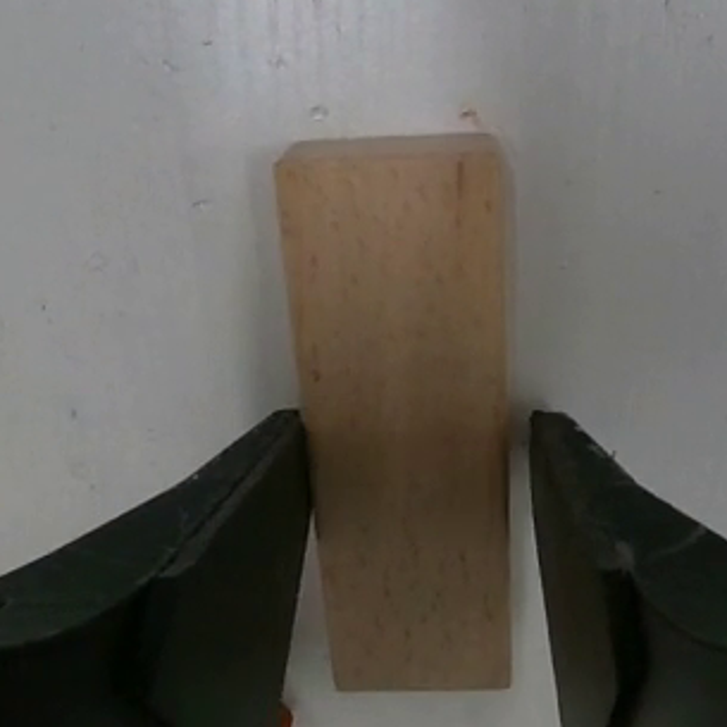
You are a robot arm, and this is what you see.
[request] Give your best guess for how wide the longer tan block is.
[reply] 1.2 inches.
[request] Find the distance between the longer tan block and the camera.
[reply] 4.9 inches.
